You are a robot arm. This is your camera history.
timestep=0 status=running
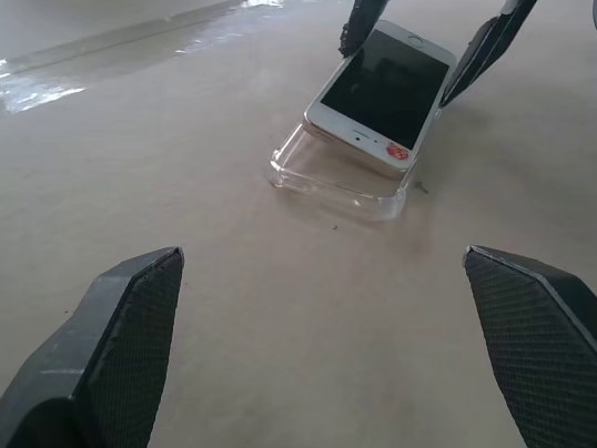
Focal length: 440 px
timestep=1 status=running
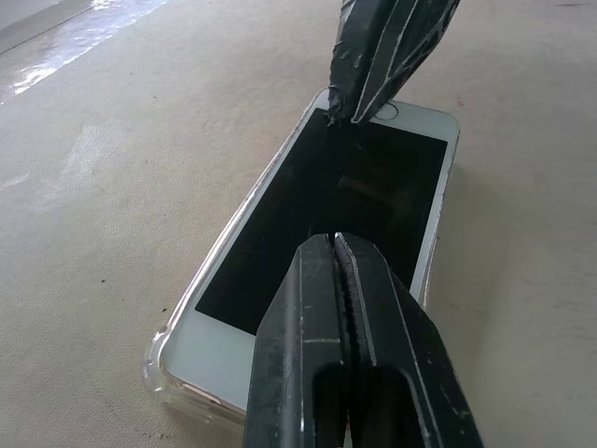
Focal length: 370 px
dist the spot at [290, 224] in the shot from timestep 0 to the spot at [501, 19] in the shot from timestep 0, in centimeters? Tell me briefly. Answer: Somewhere around 16.2 centimeters.
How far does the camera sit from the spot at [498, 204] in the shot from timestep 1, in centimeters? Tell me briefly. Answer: Looks like 13.6 centimeters.
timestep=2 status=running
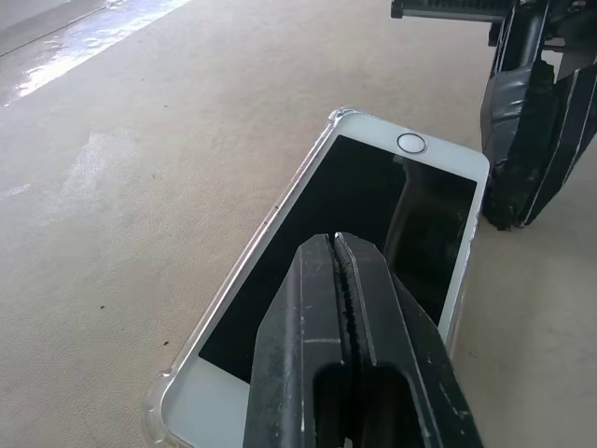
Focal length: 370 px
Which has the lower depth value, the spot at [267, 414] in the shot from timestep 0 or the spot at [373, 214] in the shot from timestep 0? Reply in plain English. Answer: Looks like the spot at [267, 414] in the shot from timestep 0.
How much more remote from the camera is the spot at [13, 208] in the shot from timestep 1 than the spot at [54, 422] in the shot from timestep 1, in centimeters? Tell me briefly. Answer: Around 3.8 centimeters deeper.
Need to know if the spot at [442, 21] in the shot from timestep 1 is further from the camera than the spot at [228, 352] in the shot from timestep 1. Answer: yes
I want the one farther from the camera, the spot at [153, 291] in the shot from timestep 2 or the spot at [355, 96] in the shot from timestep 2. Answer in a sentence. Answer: The spot at [355, 96] in the shot from timestep 2 is the more distant one.
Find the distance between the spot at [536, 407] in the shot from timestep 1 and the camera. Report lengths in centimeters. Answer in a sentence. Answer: It's 9.4 centimeters away.
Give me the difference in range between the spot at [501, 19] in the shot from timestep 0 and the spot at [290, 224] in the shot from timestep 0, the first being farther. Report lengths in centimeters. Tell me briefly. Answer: Approximately 5.1 centimeters.
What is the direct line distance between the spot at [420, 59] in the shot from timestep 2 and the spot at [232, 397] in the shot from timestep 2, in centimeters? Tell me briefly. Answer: About 18.8 centimeters apart.
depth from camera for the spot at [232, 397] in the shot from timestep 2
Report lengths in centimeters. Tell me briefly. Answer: Depth: 8.5 centimeters.
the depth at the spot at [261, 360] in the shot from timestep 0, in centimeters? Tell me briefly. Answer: Somewhere near 13.6 centimeters.
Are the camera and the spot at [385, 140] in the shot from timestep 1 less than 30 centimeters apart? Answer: yes
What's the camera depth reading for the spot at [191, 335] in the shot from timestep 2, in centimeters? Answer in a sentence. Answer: I'd say 10.0 centimeters.
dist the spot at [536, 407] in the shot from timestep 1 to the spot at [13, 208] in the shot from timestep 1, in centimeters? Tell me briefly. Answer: ~17.1 centimeters
